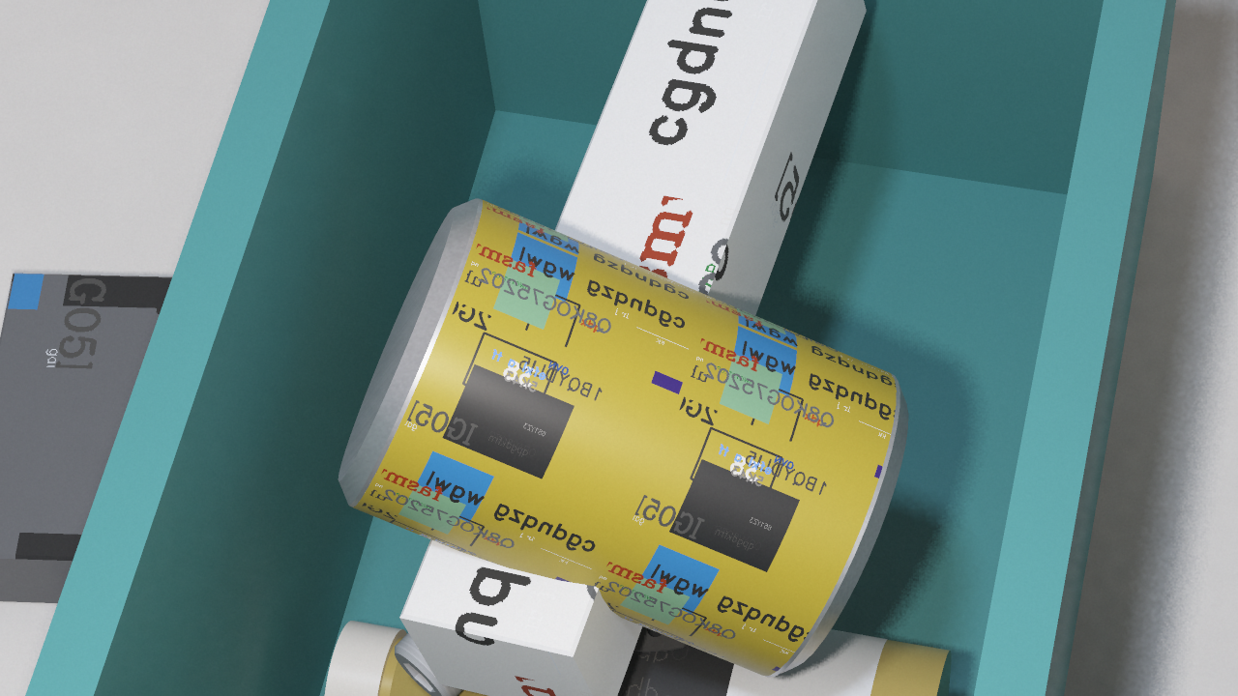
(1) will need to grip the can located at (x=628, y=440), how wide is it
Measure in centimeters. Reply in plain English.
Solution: The breadth of the can located at (x=628, y=440) is about 7.0 centimeters.
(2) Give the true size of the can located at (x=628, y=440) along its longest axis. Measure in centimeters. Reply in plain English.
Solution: The actual length of the can located at (x=628, y=440) is close to 11.9 centimeters.
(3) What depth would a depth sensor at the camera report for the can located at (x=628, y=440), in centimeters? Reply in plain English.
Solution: The can located at (x=628, y=440) lies at roughly 69.4 centimeters from the camera.
